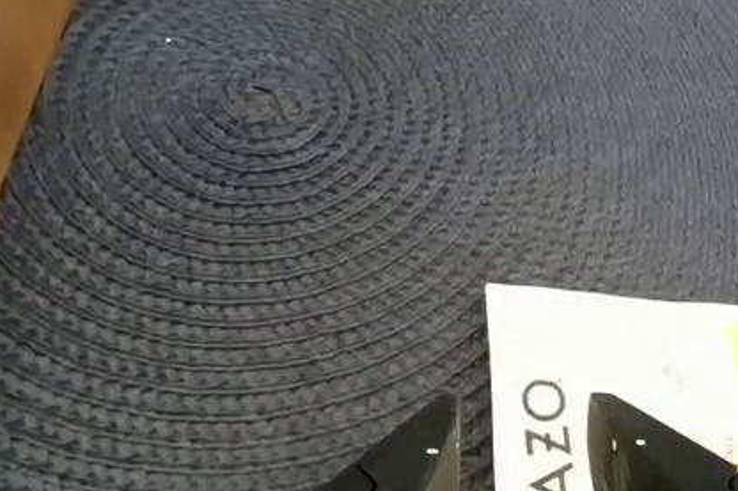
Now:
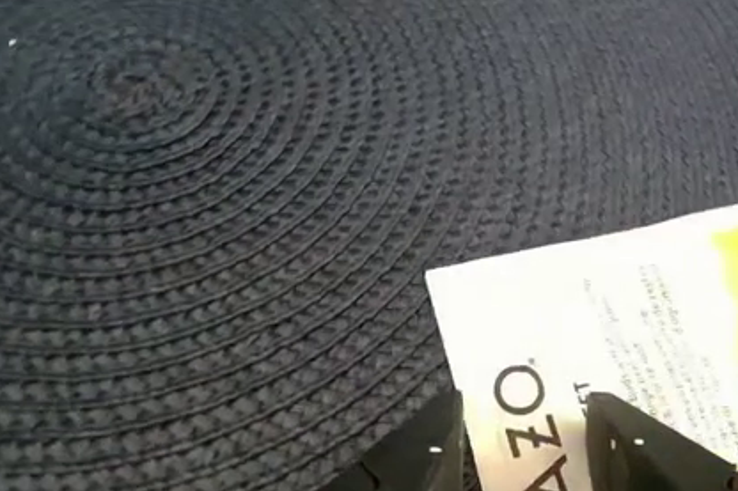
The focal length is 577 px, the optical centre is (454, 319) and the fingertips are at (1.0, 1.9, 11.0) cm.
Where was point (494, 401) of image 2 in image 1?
[520, 405]
